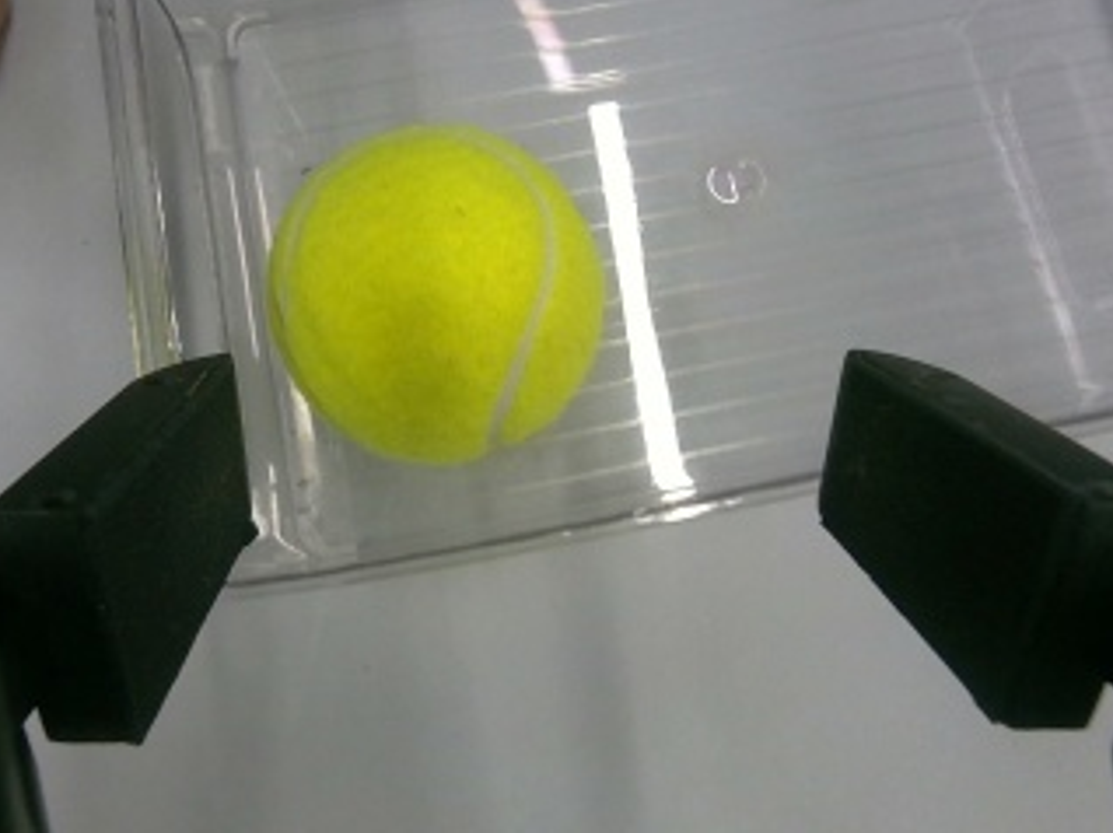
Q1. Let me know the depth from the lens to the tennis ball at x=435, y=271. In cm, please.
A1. The camera is 13.0 centimeters from the tennis ball at x=435, y=271.

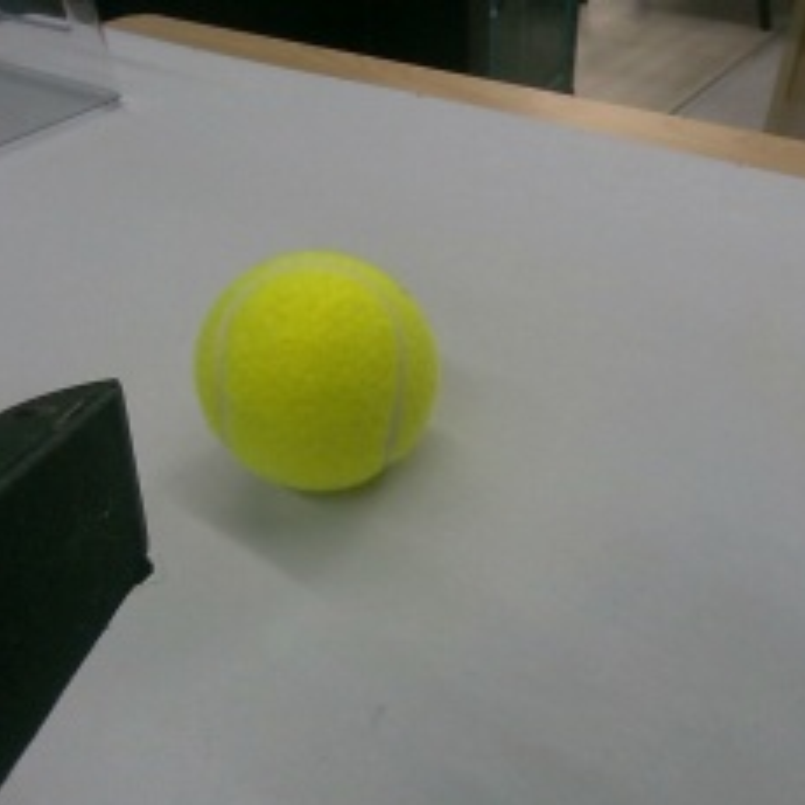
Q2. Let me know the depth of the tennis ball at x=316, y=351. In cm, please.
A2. The camera is 18.5 centimeters from the tennis ball at x=316, y=351.

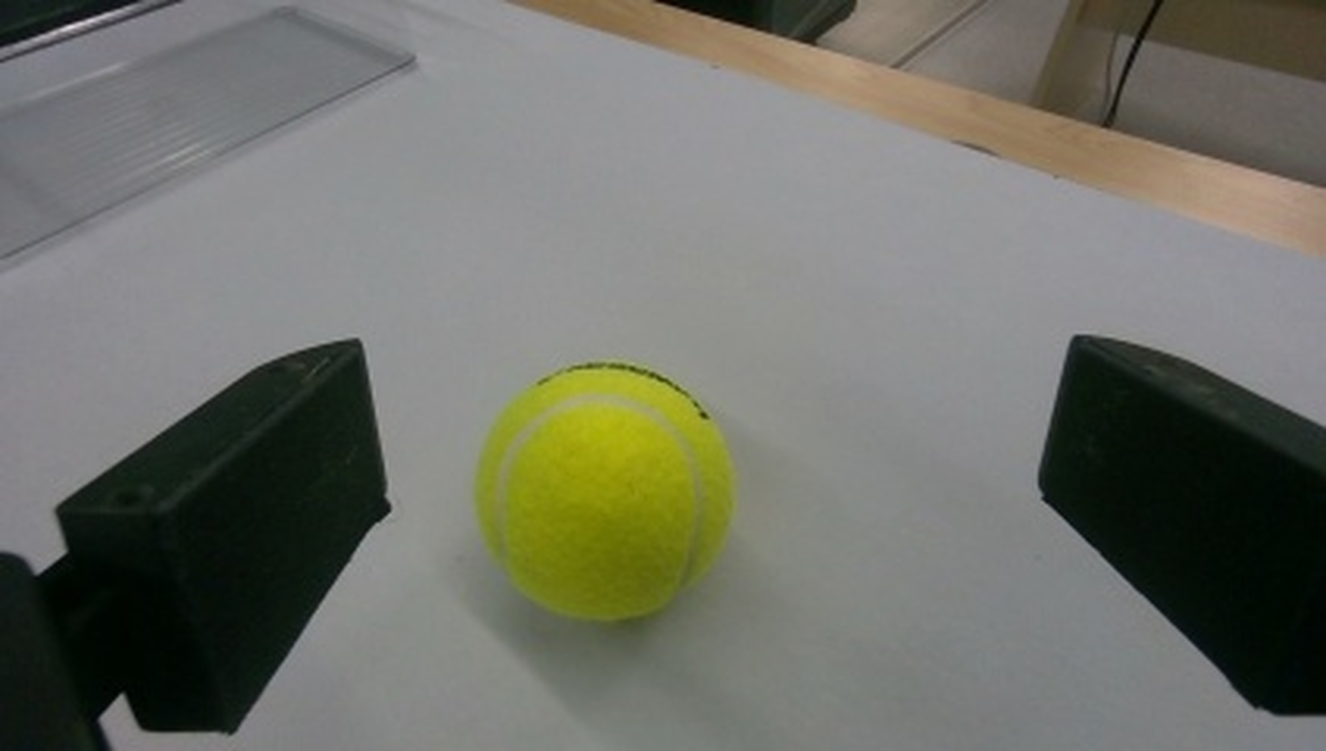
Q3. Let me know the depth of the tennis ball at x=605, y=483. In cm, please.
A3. The camera is 15.0 centimeters from the tennis ball at x=605, y=483.

